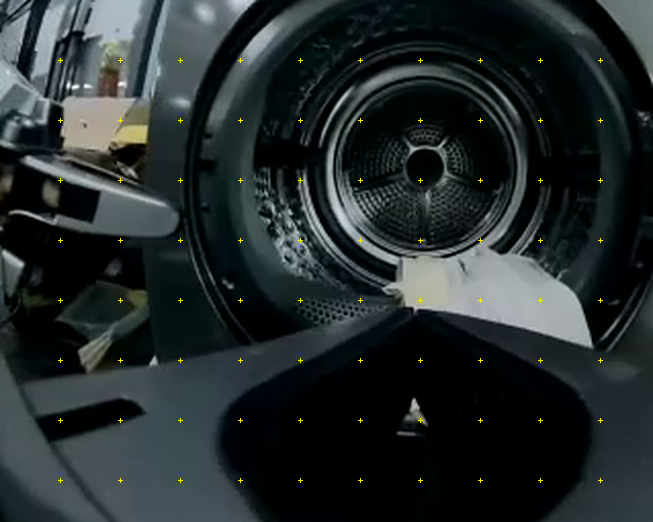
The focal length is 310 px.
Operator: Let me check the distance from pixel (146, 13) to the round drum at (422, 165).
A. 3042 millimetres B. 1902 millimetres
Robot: B.
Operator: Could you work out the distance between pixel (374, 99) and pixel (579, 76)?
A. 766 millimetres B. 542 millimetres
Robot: B.
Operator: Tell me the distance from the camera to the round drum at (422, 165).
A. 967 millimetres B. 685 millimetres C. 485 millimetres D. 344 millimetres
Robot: B.
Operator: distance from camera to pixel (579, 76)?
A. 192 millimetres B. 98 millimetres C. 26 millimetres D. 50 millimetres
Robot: A.
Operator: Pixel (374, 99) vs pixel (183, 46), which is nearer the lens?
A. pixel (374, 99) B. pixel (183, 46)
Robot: B.
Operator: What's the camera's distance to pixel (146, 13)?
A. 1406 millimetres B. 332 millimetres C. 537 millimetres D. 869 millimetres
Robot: A.
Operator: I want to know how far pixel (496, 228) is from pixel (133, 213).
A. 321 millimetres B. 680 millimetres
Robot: B.
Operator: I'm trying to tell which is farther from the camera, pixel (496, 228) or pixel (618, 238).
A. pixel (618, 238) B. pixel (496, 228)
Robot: B.
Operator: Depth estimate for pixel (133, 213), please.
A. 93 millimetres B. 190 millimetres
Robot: B.
